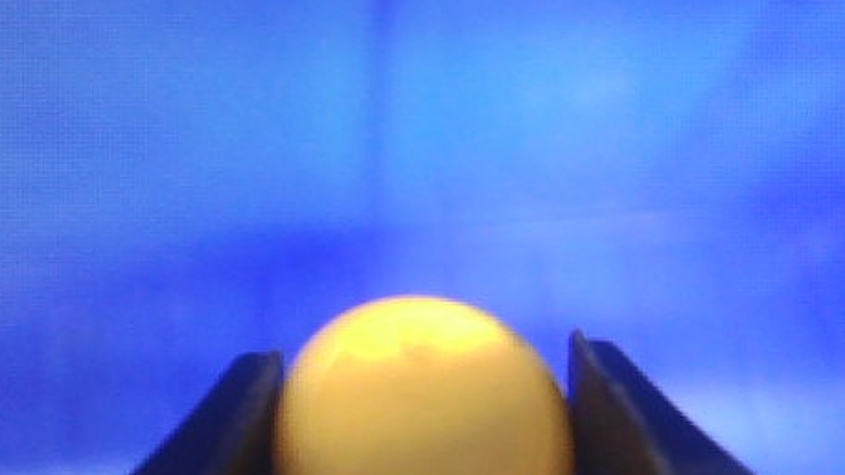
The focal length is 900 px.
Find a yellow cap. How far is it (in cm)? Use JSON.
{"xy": [424, 448], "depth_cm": 9.8}
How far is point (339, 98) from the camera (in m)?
0.145
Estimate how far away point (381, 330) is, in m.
0.107
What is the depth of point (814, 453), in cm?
20.9
